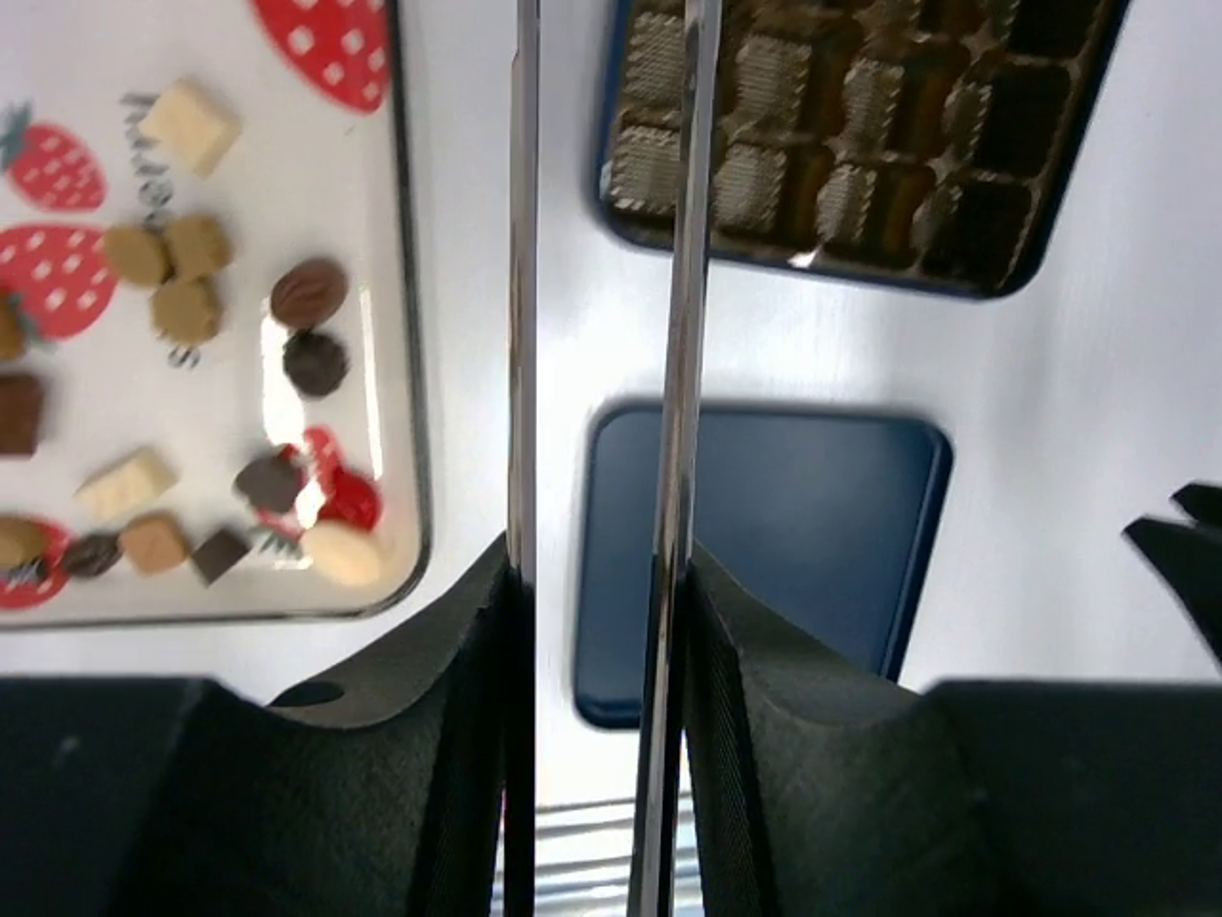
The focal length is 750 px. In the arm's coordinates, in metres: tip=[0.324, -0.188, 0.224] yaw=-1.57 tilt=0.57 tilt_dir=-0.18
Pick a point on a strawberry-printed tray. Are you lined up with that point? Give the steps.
Strawberry-printed tray: pixel (405, 383)
Spot straight below the gripper: (546, 362)
Gap right in the image ≈ -0.064 m
Gap up in the image ≈ -0.008 m
Image right, in the arm's axes = (cos(yaw), sin(yaw)) = (cos(-1.57), sin(-1.57)) = (0.001, -1.000)
Image up, in the arm's axes = (-sin(yaw), cos(yaw)) = (1.000, 0.001)
Move = gap right × image right + gap up × image up = -0.064 × (0.001, -1.000) + (-0.008) × (1.000, 0.001) = (-0.008, 0.064) m
Goal = tip + move = (0.324, -0.188) + (-0.008, 0.064) = (0.316, -0.124) m
Distance to move = √((-0.008)² + 0.064²) = 0.064 m
Lined up (within 0.02 m)? 0.064 ≥ 0.02, so no
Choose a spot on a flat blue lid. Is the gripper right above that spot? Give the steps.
Flat blue lid: pixel (802, 537)
Spot straight below the gripper: (546, 362)
Gap right in the image ≈ 0.133 m
Gap up in the image ≈ -0.096 m
Image right, in the arm's axes = (cos(yaw), sin(yaw)) = (cos(-1.57), sin(-1.57)) = (0.001, -1.000)
Image up, in the arm's axes = (-sin(yaw), cos(yaw)) = (1.000, 0.001)
Move = gap right × image right + gap up × image up = 0.133 × (0.001, -1.000) + (-0.096) × (1.000, 0.001) = (-0.096, -0.133) m
Goal = tip + move = (0.324, -0.188) + (-0.096, -0.133) = (0.228, -0.321) m
Distance to move = √((-0.096)² + (-0.133)²) = 0.164 m
Lined up (within 0.02 m)? 0.164 ≥ 0.02, so no
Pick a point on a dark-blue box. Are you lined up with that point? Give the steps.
Dark-blue box: pixel (860, 134)
Spot straight below the gripper: (546, 362)
Gap right in the image ≈ 0.122 m
Gap up in the image ≈ 0.095 m
Image right, in the arm's axes = (cos(yaw), sin(yaw)) = (cos(-1.57), sin(-1.57)) = (0.001, -1.000)
Image up, in the arm's axes = (-sin(yaw), cos(yaw)) = (1.000, 0.001)
Move = gap right × image right + gap up × image up = 0.122 × (0.001, -1.000) + 0.095 × (1.000, 0.001) = (0.095, -0.122) m
Goal = tip + move = (0.324, -0.188) + (0.095, -0.122) = (0.419, -0.310) m
Distance to move = √(0.095² + (-0.122)²) = 0.155 m
Lined up (within 0.02 m)? 0.155 ≥ 0.02, so no
